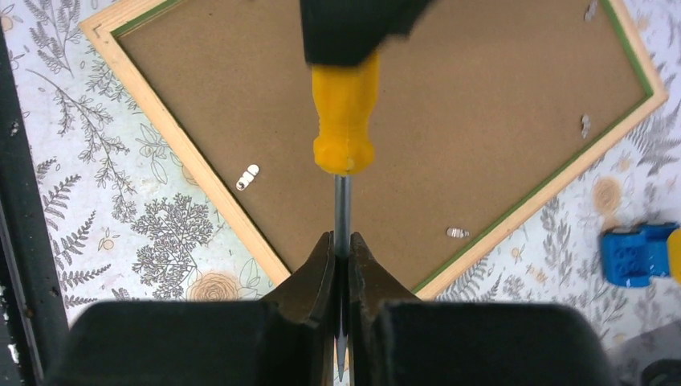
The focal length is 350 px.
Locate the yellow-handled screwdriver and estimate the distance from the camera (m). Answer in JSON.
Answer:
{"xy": [344, 112], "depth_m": 0.088}

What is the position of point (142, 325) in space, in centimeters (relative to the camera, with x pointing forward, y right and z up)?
(3.2, -1.9, -1.2)

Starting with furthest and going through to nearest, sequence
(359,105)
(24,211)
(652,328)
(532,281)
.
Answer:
(652,328) → (532,281) → (24,211) → (359,105)

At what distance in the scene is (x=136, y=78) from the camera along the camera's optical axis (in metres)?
0.252

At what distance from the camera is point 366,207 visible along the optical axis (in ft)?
0.994

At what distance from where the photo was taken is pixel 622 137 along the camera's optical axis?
0.355 metres

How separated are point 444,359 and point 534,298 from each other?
39.1cm

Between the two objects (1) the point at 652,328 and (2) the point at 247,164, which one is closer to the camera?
(2) the point at 247,164

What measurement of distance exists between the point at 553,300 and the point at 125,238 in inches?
16.22

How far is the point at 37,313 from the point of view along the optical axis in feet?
0.857

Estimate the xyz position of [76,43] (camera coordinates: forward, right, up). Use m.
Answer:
(0.259, -0.202, 0.116)

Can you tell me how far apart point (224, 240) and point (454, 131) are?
225mm

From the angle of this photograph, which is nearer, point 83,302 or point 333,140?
point 333,140

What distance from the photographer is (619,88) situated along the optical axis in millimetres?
360

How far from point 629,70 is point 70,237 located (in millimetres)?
545

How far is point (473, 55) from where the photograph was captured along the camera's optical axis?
32.1cm

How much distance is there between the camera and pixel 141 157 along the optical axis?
0.893 ft

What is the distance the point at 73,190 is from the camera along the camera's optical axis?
0.262m
